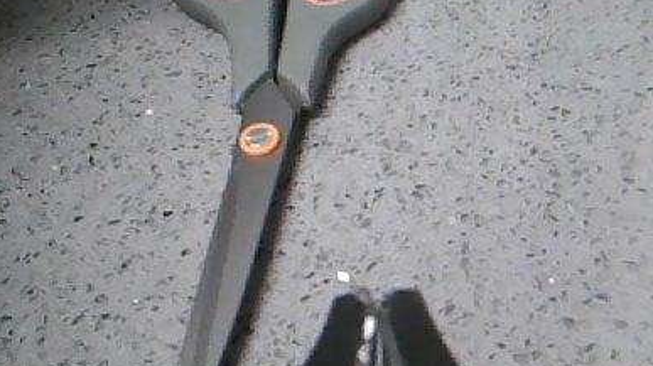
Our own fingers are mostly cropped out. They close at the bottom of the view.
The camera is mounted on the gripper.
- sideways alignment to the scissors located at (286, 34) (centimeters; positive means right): -2.6
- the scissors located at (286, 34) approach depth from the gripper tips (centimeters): 14.5
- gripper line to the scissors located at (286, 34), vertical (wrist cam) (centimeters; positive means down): -1.0
